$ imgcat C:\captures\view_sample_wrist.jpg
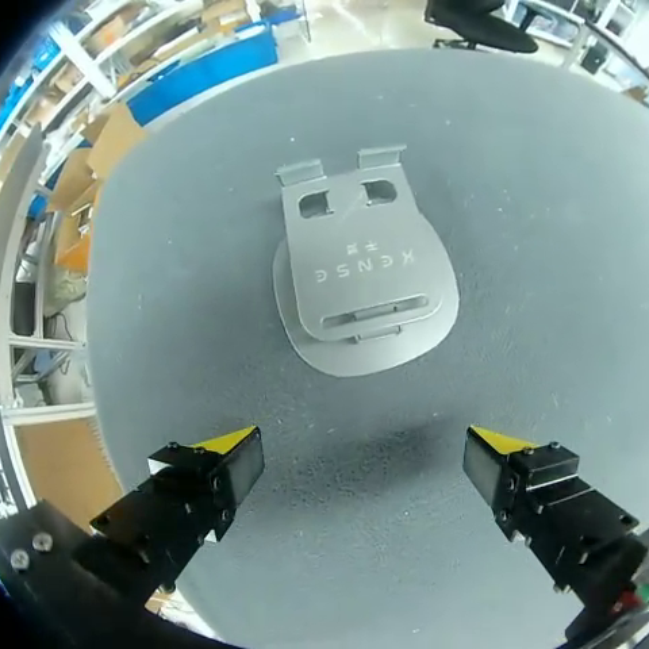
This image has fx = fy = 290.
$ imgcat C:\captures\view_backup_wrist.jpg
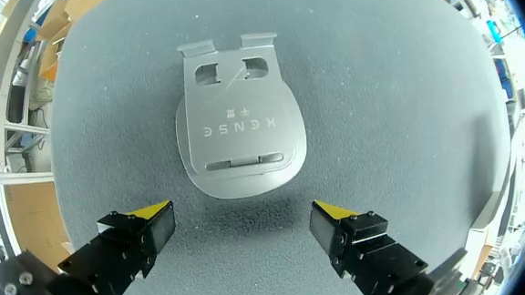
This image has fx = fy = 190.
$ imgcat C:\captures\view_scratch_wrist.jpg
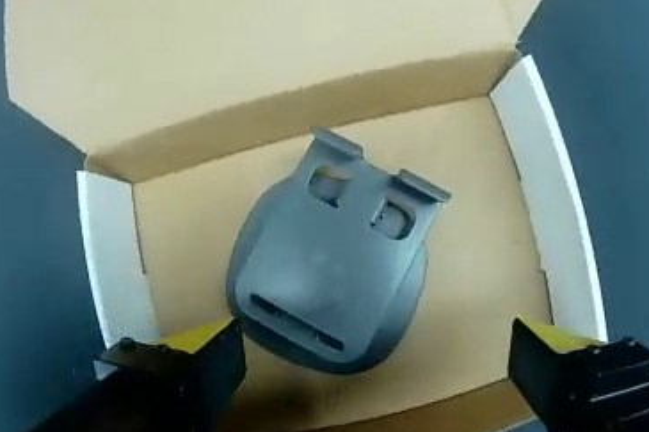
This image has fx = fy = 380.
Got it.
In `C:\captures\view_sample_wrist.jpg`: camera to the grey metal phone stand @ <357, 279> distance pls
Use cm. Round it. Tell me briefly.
11 centimetres, roughly.
